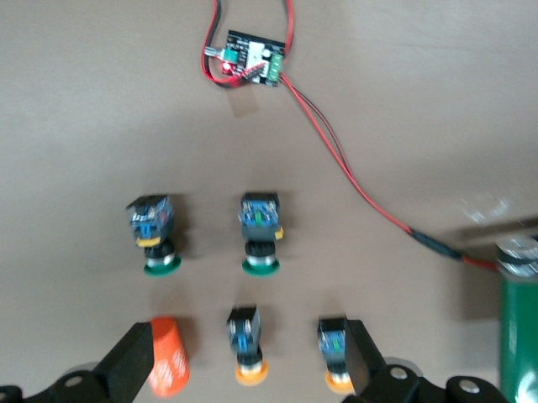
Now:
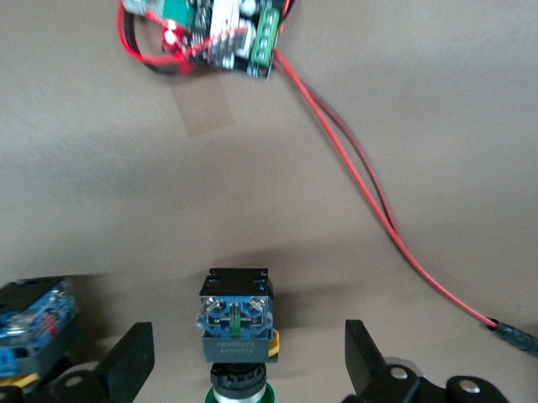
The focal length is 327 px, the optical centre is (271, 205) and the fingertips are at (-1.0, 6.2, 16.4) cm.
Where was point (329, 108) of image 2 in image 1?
[310, 102]
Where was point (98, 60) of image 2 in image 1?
[190, 78]
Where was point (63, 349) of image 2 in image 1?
[168, 232]
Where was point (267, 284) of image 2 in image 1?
[276, 198]
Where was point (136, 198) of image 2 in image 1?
[206, 151]
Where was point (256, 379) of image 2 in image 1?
[269, 250]
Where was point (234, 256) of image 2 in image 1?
[258, 184]
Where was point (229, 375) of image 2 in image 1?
[254, 246]
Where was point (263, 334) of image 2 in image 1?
[273, 225]
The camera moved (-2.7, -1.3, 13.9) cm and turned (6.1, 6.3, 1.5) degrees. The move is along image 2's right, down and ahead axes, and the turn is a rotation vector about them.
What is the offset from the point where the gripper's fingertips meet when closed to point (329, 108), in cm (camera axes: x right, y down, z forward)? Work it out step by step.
Same point in image 1: (310, 102)
Lens distortion: small
With the camera's turn undone = (310, 102) rotated by (-6.1, -6.3, -1.5) degrees = (271, 139)
Disparity in x = 271 - 329 = -58 px
Pixels from centre = 271 - 271 = 0 px
Depth = (focal length × move right - pixels from centre × move ahead) / disparity = (327 × (-2.7) - 0 × 13.9) / (-58) = (-882.9 - 0) / (-58) = -882.9 / (-58) = 15.2 cm
Right of the camera = (x - centre x) × depth / focal length = (329 - 271) × 15.2 / 327 = 2.7 cm
Down from the camera = (y - centre y) × depth / focal length = (108 - 205) × 15.2 / 327 = -4.5 cm
From the fingertips = (right, down, depth) - fingertips = (2.7, -4.5, 15.2) - (-1.0, 6.2, 16.4) = (3.7, -10.7, -1.2) cm
Would the fingertips close on that exact spot? no
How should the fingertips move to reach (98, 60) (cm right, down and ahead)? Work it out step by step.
Same point in image 1: (190, 78)
Lens distortion: small
With the camera's turn undone = (190, 78) rotated by (-6.1, -6.3, -1.5) degrees = (151, 116)
Disparity in y = 116 - 60 = 56 px
Pixels from centre = 116 - 205 = -89 px
Depth = (focal length × move down - pixels from centre × move ahead) / disparity = (327 × (-1.3) - (-89) × 13.9) / 56 = (-425.1 - (-1237.1)) / 56 = 812 / 56 = 14.5 cm
Right of the camera = (x - centre x) × depth / focal length = (98 - 271) × 14.5 / 327 = -7.7 cm
Down from the camera = (y - centre y) × depth / focal length = (60 - 205) × 14.5 / 327 = -6.4 cm
From the fingertips = (right, down, depth) - fingertips = (-7.7, -6.4, 14.5) - (-1.0, 6.2, 16.4) = (-6.7, -12.6, -1.9) cm
Would the fingertips close on that exact spot? no
